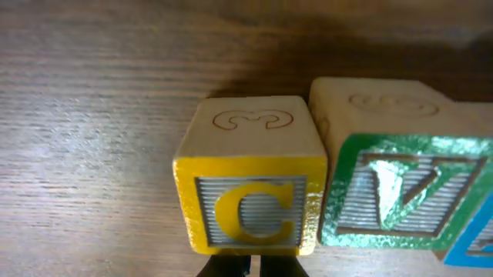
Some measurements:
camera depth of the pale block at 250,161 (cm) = 4.6
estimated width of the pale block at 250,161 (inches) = 1.1
